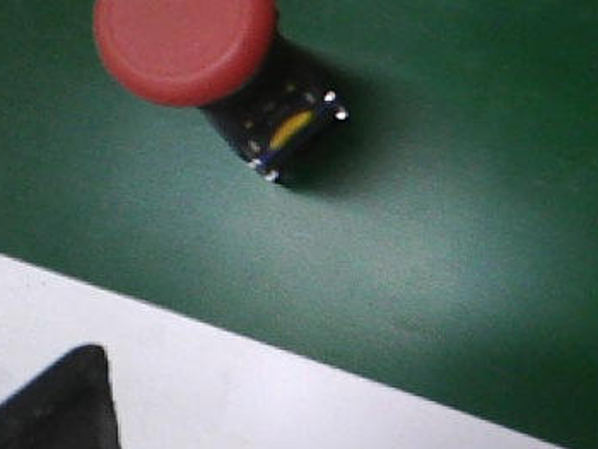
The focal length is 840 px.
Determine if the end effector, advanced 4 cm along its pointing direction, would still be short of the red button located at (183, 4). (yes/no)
yes

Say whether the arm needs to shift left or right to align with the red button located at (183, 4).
left

